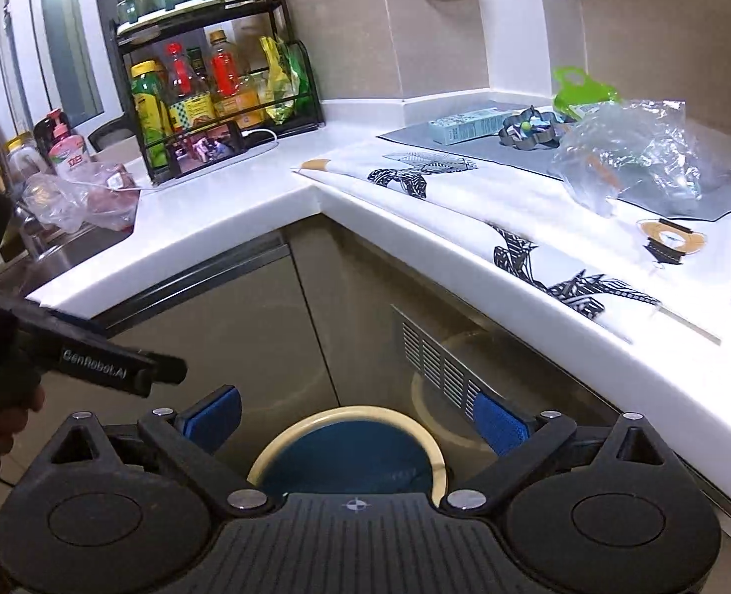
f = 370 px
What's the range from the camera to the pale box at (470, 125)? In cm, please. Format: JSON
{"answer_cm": 45}
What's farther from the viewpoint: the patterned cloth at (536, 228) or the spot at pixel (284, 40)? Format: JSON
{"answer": "spot at pixel (284, 40)"}
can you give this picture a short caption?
robot gripper facing a cluttered kitchen corner
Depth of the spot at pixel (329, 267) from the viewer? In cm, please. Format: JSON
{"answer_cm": 48}
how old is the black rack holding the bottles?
can't tell from a photo
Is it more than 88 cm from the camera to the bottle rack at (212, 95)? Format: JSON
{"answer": false}
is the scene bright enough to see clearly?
yes, the counter is brightly lit
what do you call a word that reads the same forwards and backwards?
it's called a palindrome, like 'level'.
